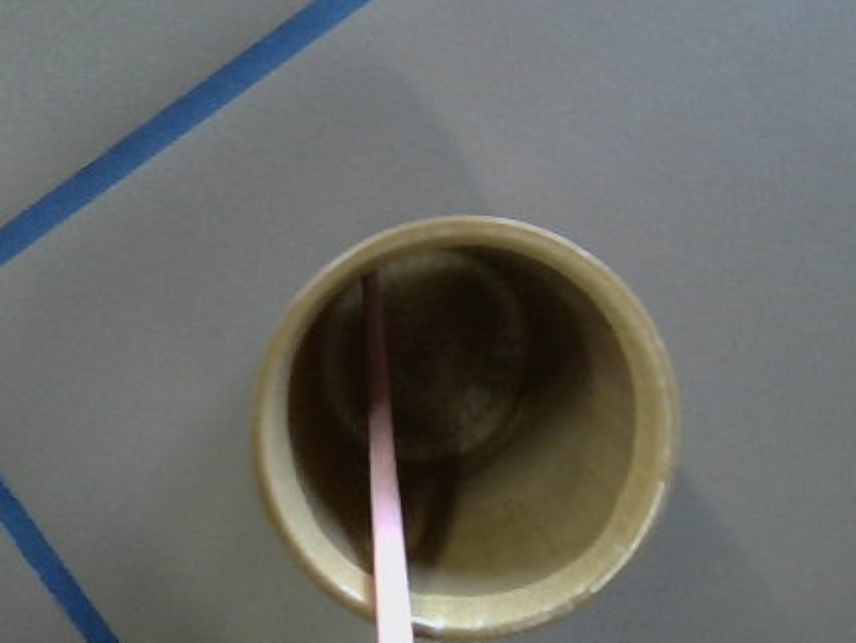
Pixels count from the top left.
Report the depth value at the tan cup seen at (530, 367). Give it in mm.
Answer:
280 millimeters
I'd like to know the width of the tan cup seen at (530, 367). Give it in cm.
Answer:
8.6 centimeters
